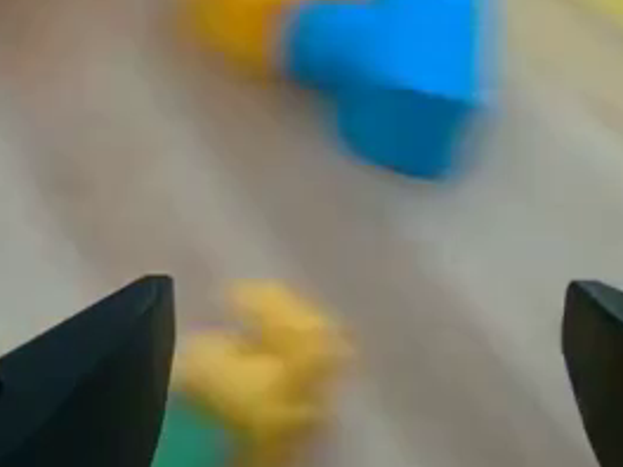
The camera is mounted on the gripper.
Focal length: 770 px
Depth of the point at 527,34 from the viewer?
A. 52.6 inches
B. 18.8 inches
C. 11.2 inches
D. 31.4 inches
C
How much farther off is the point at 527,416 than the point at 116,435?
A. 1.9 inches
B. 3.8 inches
B
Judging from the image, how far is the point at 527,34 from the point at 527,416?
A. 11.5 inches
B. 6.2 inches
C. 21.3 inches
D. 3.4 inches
B
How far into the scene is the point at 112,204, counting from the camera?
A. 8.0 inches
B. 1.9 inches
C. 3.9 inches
A
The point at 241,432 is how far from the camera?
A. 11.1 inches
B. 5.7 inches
B
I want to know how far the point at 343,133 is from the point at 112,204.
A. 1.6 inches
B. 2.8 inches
B
